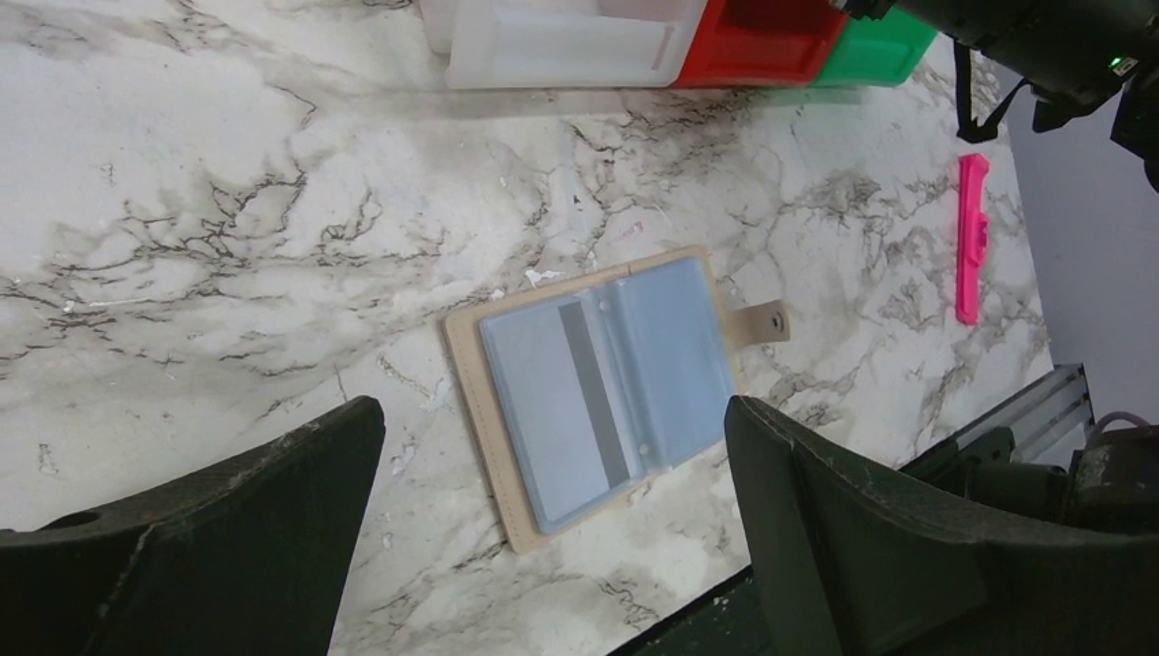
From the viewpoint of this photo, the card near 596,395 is 27 cm away.
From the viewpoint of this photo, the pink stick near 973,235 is 52 cm away.
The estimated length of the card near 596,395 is 9 cm.
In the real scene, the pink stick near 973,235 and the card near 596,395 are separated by 44 cm, point to point.
